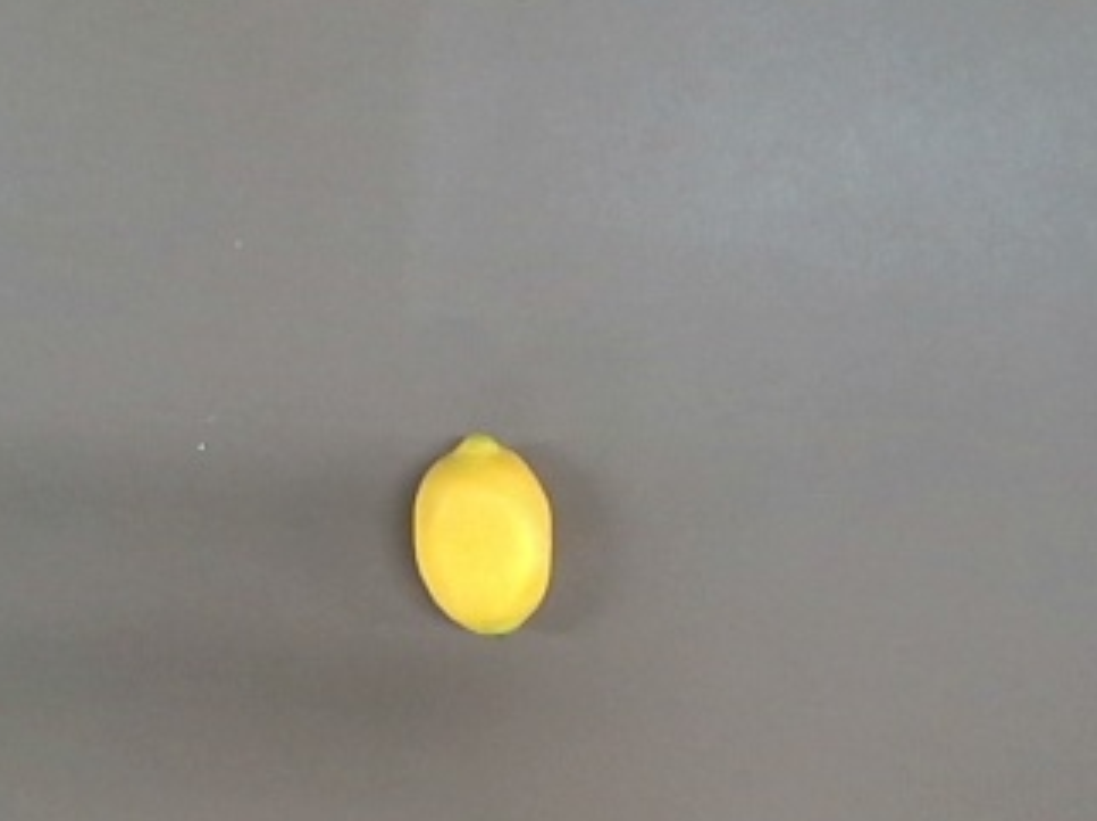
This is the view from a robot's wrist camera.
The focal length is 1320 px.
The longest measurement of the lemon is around 90 millimetres.
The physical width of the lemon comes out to 61 millimetres.
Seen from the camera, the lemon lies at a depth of 586 millimetres.
